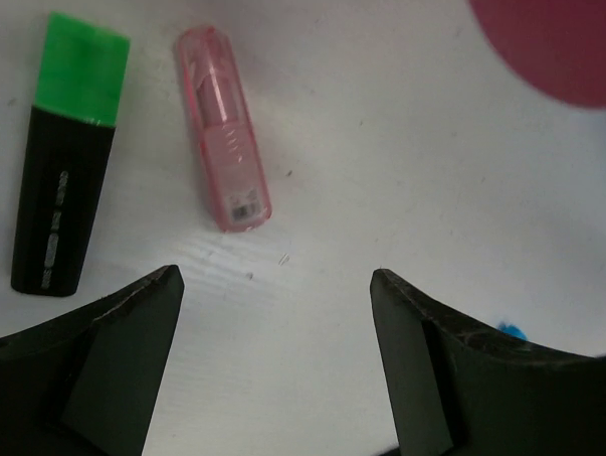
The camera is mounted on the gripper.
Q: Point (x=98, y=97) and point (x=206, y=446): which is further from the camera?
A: point (x=206, y=446)
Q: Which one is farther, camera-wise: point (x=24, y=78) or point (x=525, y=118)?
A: point (x=525, y=118)
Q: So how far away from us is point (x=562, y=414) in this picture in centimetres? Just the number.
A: 5.1
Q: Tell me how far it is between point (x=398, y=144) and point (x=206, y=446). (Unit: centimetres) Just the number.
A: 20.3
